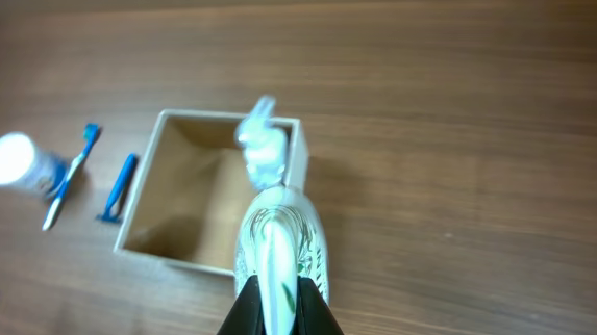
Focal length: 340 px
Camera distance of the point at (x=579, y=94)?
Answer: 18.6 inches
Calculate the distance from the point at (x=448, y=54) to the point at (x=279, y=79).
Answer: 10.4 inches
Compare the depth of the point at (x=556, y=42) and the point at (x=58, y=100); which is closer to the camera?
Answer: the point at (x=556, y=42)
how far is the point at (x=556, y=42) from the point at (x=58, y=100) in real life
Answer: 32.8 inches
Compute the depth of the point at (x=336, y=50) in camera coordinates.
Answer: 21.9 inches
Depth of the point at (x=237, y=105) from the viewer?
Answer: 21.4 inches
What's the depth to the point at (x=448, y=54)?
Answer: 20.7 inches
